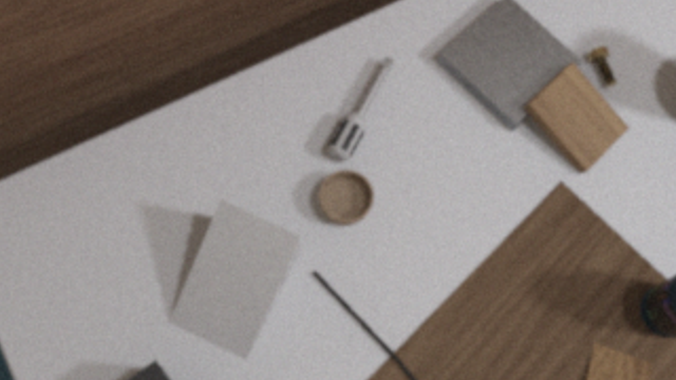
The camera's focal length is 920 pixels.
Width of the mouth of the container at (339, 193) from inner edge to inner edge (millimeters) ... 41mm
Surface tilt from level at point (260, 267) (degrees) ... 31°
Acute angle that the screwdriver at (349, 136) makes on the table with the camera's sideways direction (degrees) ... 63°
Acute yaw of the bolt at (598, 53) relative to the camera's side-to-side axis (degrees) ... 73°
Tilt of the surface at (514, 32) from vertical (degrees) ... 90°
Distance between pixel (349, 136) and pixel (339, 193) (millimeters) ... 49mm
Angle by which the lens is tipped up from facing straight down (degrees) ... 18°
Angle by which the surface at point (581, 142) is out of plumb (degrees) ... 76°
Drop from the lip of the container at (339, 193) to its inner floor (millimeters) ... 14mm
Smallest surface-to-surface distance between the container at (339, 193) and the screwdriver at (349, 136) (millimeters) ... 11mm
